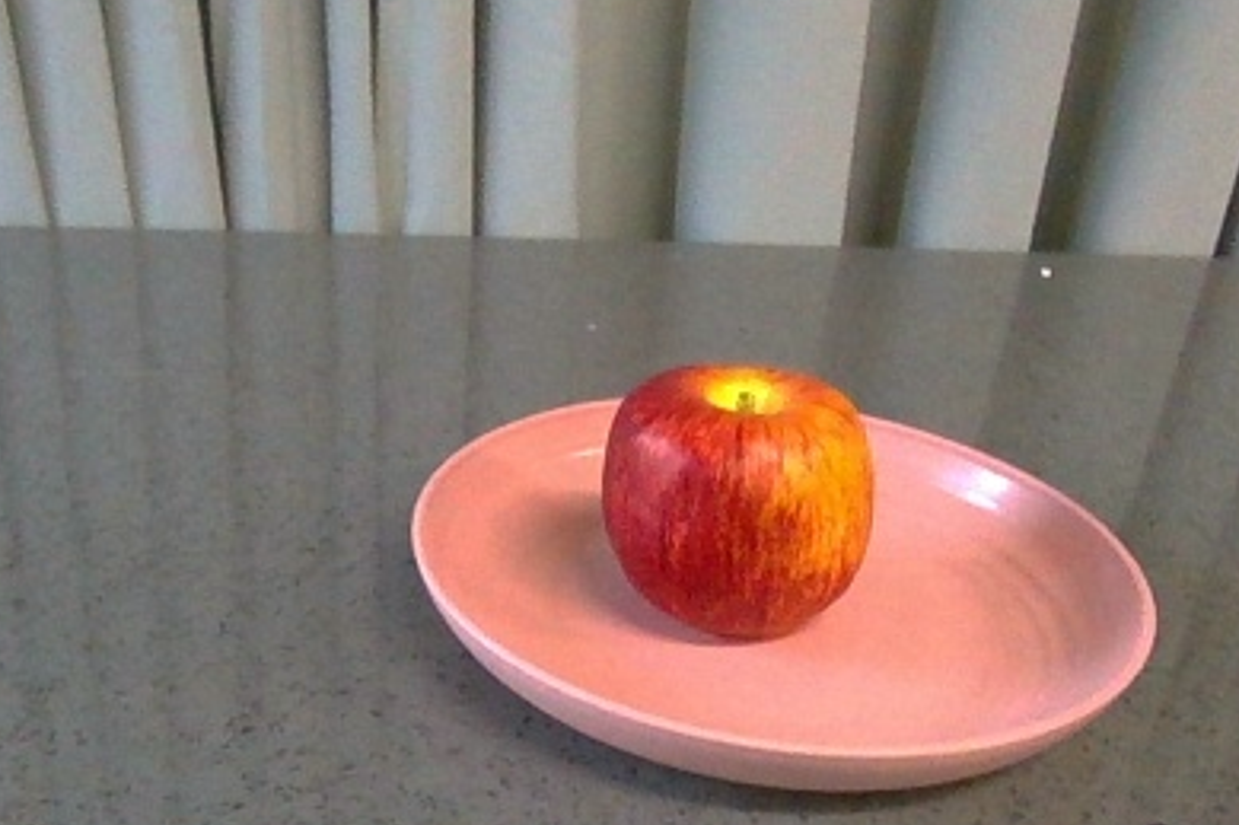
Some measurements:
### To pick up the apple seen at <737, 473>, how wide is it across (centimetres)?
6.8 cm

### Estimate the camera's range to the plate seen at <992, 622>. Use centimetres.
34.6 cm

